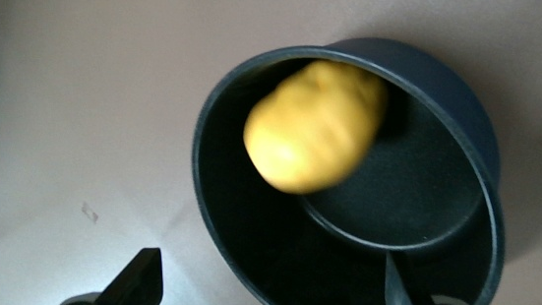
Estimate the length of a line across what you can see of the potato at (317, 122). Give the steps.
Physical span ≈ 6.1 cm
Edge pixels: (281, 81), (356, 167)
Apparent span = √((356 - 281)² + (167 - 81)²) = 114 px
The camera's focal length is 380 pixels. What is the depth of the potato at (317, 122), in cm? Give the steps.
Depth = focal length · physical span / apparent span = 380 · 6.1 / 114 = 20.3 cm
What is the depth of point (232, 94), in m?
0.207
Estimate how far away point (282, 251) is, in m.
0.257
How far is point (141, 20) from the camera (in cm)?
33.6
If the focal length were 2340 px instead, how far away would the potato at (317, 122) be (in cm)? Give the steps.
Depth = focal length · physical span / apparent span = 2340 · 6.1 / 114 = 125.2 cm
